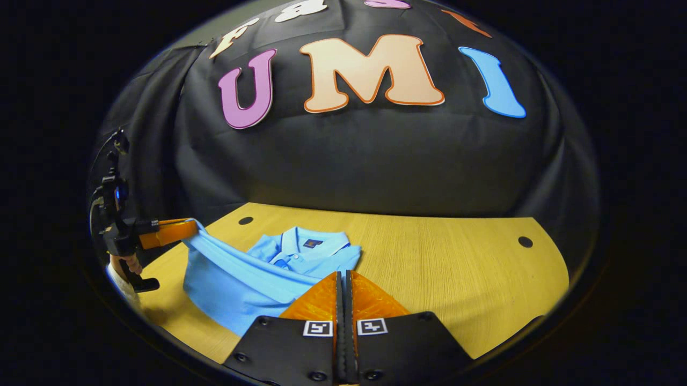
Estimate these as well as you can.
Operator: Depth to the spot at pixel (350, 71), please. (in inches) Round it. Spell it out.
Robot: thirteen inches
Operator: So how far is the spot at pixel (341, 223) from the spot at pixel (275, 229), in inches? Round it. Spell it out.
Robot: eight inches
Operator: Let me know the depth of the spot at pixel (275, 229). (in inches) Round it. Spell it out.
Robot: eighteen inches
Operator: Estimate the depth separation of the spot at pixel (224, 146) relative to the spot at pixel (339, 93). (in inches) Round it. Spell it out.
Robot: five inches
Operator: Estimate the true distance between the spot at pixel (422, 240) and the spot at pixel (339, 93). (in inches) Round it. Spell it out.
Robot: eighteen inches
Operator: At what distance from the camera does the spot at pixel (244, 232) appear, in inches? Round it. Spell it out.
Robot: seventeen inches
